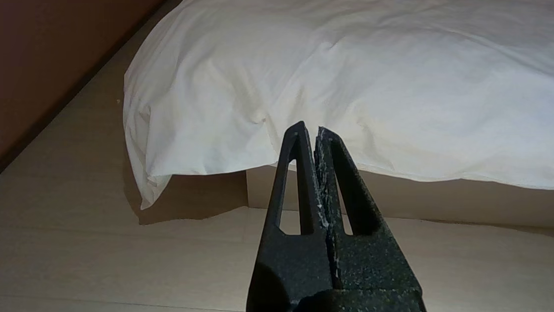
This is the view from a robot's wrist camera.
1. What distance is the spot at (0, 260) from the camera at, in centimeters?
Around 90.7 cm.
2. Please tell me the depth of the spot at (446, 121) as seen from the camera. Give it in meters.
The spot at (446, 121) sits about 0.606 m away.
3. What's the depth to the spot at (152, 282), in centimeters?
It's roughly 86.1 cm from the lens.
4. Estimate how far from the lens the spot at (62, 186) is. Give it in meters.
Around 1.085 m.
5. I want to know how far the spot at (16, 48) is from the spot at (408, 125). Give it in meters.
Close to 1.317 m.
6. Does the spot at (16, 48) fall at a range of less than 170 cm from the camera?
Yes.
